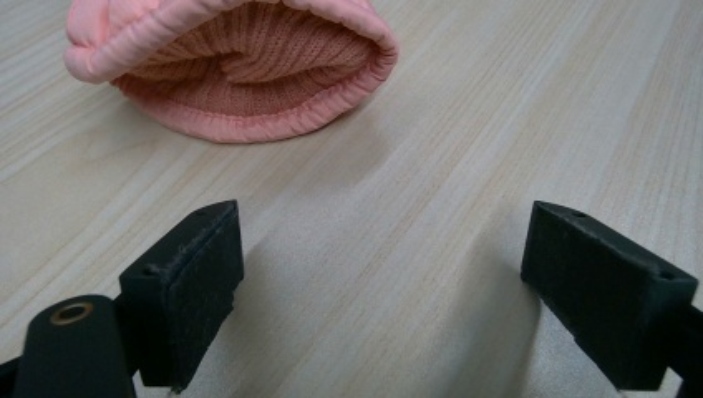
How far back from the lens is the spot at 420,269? Roughly 104 mm from the viewpoint.
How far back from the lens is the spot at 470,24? Roughly 156 mm from the viewpoint.
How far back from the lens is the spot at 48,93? Roughly 134 mm from the viewpoint.
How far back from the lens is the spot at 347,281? Roughly 102 mm from the viewpoint.
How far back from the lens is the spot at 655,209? Roughly 113 mm from the viewpoint.
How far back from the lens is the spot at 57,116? Roughly 129 mm from the viewpoint.
